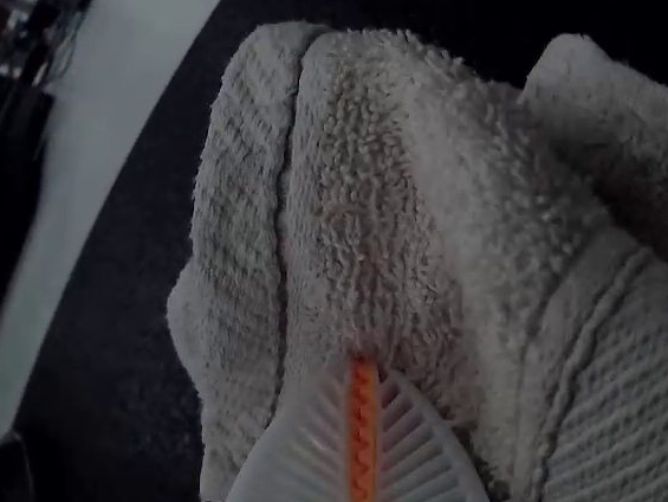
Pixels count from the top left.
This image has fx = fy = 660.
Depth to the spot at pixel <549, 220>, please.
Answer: Estimated at 10 cm.
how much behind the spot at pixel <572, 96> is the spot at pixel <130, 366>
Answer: Something like 14 cm.
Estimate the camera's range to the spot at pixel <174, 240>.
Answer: 25 cm or so.
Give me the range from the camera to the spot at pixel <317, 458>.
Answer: 11 cm or so.
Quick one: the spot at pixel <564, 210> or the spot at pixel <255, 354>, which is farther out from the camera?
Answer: I'd go with the spot at pixel <255, 354>.
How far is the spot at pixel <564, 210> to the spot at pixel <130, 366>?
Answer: I get 21 cm.
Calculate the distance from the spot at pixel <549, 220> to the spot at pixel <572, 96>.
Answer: approx 3 cm
